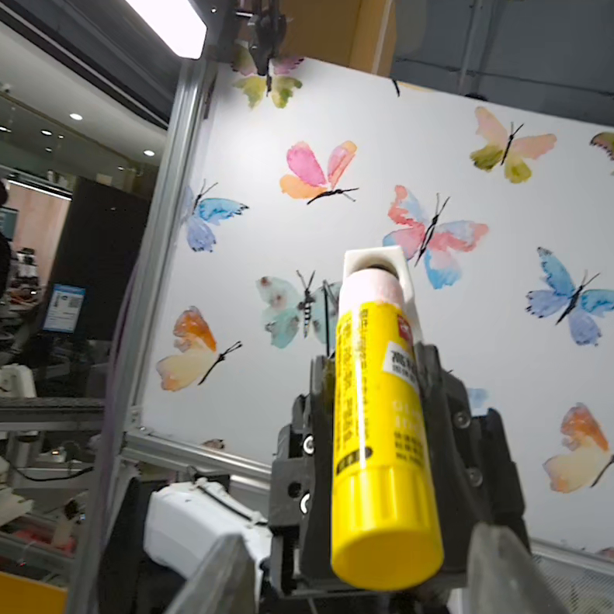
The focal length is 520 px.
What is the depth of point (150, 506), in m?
0.44
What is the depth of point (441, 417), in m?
0.16
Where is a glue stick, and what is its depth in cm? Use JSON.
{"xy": [384, 518], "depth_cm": 11.2}
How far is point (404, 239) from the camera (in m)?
0.74
